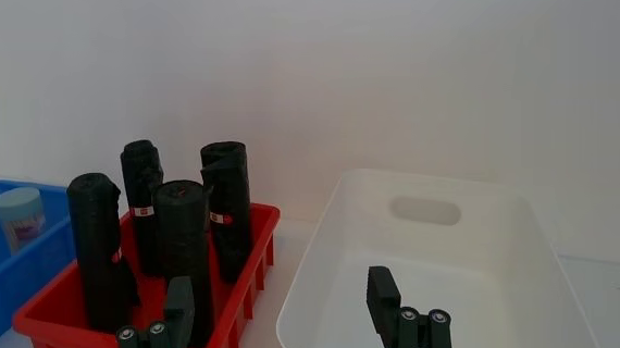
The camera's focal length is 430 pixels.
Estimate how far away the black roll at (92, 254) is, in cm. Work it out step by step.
True size: about 3.6 cm
Edge pixels: (77, 257), (120, 250)
Size in pixels = sqrt((120 - 77)^2 + (257 - 250)^2) = 44 px
Depth = focal length * true size / size in pixels = 430 * 3.6 / 44 = 35.2 cm
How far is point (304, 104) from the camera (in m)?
0.553
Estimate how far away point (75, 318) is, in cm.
40.4
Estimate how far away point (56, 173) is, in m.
0.720
